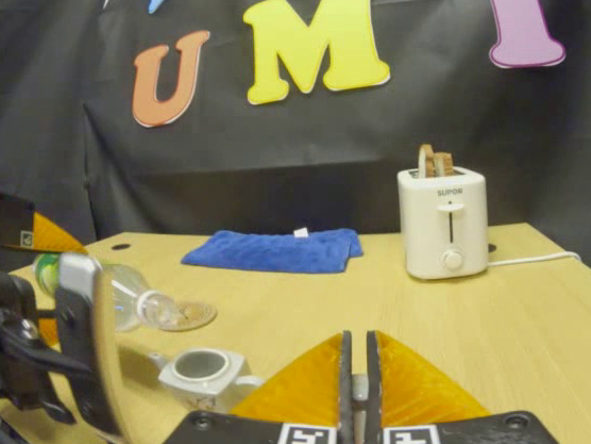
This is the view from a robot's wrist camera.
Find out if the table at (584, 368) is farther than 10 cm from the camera Yes
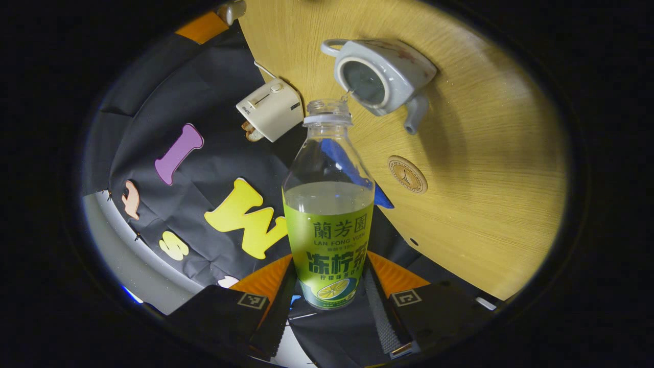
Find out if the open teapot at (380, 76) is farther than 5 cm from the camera Yes
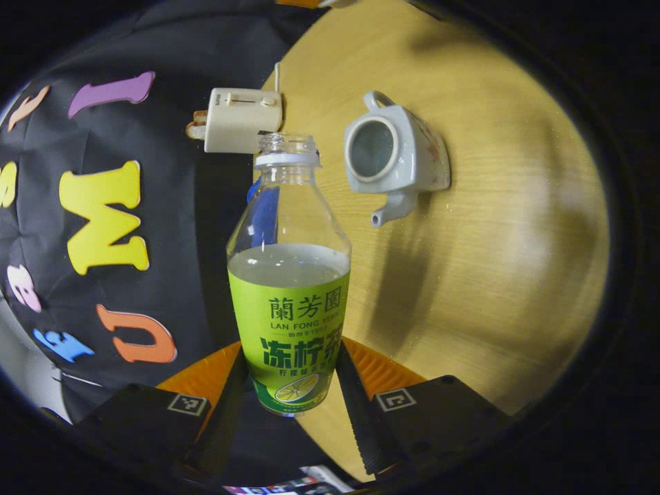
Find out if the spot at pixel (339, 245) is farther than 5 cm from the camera Yes
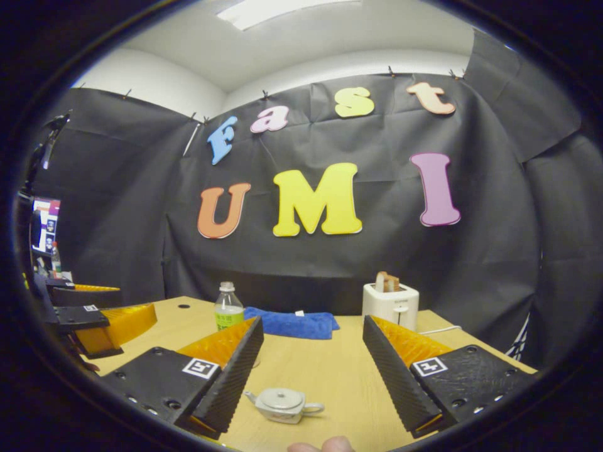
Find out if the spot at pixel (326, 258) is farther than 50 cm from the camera Yes
